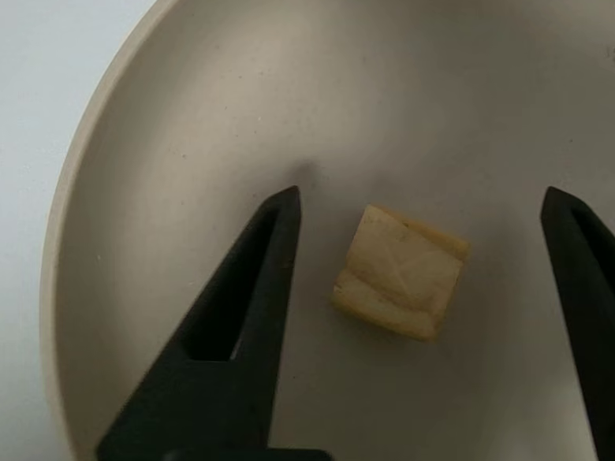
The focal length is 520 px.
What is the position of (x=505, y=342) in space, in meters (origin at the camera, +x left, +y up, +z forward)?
(-0.060, -0.034, 0.149)

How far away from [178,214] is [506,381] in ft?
0.349

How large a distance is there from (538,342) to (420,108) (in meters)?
0.081

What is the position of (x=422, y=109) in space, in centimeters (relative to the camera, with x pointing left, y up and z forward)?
(-3.6, 3.7, 15.7)

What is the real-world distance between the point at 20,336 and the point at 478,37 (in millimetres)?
169

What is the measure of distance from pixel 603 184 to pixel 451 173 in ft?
0.158

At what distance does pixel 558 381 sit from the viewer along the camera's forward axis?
14.7 cm

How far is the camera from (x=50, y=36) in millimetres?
177

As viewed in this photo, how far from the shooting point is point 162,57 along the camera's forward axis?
13.4 cm

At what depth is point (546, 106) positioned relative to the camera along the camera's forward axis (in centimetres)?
15.4

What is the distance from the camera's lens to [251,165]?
0.497ft

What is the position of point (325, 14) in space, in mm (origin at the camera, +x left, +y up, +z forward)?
(-5, 63, 150)

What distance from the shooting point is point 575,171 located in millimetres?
151

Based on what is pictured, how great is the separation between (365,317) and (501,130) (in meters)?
0.074

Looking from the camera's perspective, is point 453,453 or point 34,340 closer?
point 453,453

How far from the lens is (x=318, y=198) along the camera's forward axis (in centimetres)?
15.5

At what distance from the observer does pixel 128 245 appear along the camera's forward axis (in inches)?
5.48

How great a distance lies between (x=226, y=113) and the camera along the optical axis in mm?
148

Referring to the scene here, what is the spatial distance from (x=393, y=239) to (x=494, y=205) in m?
0.042
